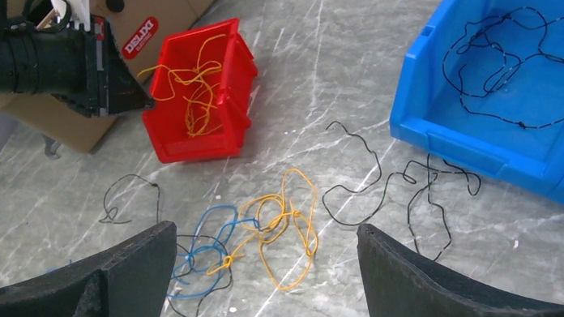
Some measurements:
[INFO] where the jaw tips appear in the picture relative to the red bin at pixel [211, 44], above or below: below
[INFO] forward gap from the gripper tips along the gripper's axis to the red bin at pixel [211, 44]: 0.39 m
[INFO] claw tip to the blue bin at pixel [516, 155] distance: 0.27 m
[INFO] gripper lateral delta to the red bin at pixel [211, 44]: left 0.09 m
